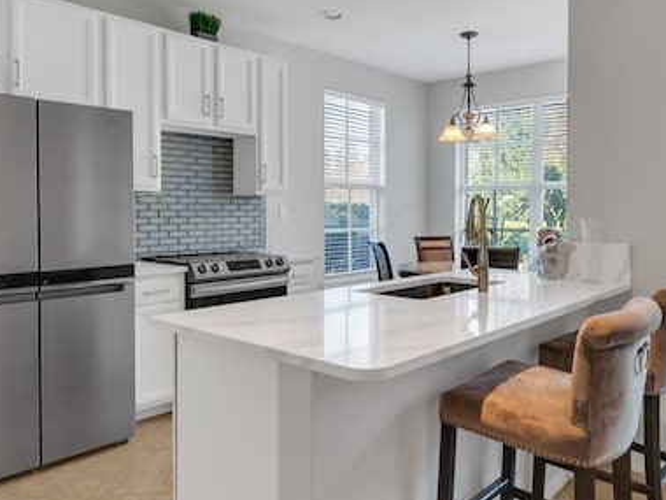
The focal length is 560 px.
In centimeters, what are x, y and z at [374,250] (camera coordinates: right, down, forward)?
(37, -1, 483)

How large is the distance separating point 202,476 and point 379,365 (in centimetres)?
83

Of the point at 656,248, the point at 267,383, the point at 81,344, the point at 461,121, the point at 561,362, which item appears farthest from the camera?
the point at 461,121

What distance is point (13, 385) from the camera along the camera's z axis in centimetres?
287

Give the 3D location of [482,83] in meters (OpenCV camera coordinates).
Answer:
(1.64, -1.82, 5.93)

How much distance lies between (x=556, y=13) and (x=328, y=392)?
373 cm

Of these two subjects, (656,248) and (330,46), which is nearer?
(656,248)

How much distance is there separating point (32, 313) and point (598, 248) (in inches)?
111

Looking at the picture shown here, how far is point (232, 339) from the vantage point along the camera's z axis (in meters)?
1.59

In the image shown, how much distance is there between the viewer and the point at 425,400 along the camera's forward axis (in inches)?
71.9

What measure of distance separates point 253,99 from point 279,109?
0.27m

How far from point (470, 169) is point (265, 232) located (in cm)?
265

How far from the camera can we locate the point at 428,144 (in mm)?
6518

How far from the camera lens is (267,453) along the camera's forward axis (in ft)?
5.15

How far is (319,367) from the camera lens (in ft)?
4.53

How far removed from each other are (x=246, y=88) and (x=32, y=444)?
2.61 metres

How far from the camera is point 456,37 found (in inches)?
184

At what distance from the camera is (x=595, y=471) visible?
1496mm

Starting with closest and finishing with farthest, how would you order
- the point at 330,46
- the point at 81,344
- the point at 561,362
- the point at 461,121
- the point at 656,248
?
1. the point at 561,362
2. the point at 656,248
3. the point at 81,344
4. the point at 330,46
5. the point at 461,121

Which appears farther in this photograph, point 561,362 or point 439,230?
point 439,230

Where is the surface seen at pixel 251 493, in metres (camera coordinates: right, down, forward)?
(-0.22, 0.68, 1.63)

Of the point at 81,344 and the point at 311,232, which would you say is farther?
the point at 311,232

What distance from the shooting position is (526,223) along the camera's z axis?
5747 mm
